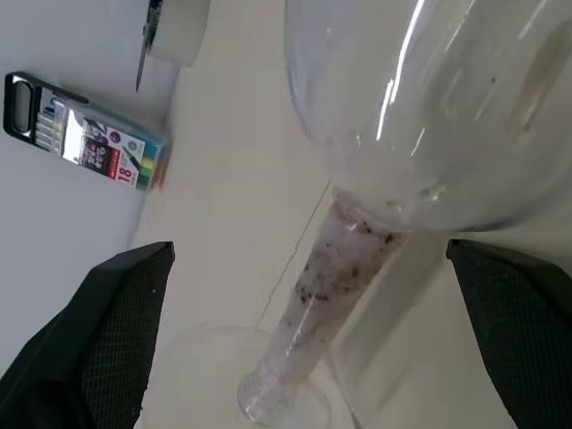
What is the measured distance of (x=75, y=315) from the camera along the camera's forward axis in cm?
6.3

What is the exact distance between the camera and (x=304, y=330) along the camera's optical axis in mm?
113

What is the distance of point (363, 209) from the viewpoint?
84 mm

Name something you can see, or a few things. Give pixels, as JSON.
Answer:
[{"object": "bowl", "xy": [441, 91]}]

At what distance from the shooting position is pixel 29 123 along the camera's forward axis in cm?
49.7

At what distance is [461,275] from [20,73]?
0.552 meters

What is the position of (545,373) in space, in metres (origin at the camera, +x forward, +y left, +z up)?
(0.069, -0.043, -0.026)

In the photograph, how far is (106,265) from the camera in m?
0.077

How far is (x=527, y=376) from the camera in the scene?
73mm

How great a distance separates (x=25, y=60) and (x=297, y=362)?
0.517 metres

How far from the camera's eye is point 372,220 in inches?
3.36

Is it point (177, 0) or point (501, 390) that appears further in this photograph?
point (177, 0)

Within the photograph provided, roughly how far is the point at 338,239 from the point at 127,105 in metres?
0.516

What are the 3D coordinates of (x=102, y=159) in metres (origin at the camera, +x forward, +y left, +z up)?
(0.497, 0.229, 0.069)

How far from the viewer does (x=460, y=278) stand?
0.313ft

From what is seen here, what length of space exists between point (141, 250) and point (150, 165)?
433mm

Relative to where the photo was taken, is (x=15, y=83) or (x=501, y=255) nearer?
(x=501, y=255)
